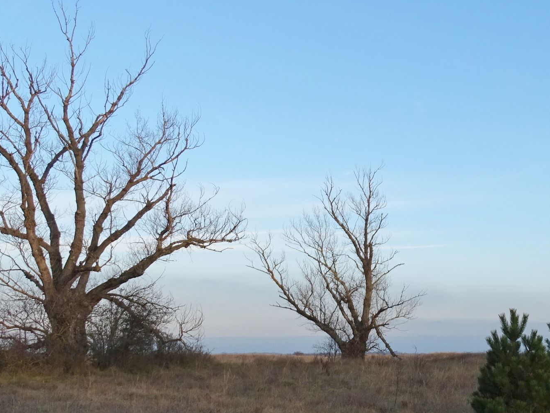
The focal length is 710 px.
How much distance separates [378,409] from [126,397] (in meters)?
5.34

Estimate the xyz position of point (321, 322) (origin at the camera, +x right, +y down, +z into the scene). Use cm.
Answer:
(190, 473, 2878)

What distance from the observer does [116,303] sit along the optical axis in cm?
2331

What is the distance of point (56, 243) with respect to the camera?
911 inches

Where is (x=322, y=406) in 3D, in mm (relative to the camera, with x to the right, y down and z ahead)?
(901, 3780, 13275)

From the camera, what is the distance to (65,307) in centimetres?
2226

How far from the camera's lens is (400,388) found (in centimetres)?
1651

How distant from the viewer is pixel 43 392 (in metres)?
15.4

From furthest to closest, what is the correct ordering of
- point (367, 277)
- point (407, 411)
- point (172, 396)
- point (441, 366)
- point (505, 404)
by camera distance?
point (367, 277), point (441, 366), point (172, 396), point (407, 411), point (505, 404)

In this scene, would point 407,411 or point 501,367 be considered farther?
point 407,411

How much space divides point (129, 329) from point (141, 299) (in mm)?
1018

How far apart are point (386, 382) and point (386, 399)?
3349 millimetres

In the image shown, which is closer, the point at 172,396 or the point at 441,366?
the point at 172,396

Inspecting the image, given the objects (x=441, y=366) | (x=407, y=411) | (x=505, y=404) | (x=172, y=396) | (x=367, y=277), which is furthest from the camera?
(x=367, y=277)

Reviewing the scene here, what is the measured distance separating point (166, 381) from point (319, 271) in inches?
416

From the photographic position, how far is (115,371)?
71.6 ft

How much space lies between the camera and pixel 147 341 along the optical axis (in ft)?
78.2

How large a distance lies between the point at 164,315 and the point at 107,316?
1754 mm

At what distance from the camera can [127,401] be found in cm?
1394

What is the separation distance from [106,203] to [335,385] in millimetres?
9652

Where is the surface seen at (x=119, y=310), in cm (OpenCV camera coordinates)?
(-493, 337, 2367)

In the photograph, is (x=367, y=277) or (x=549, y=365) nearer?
(x=549, y=365)

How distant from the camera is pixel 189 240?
76.9 ft
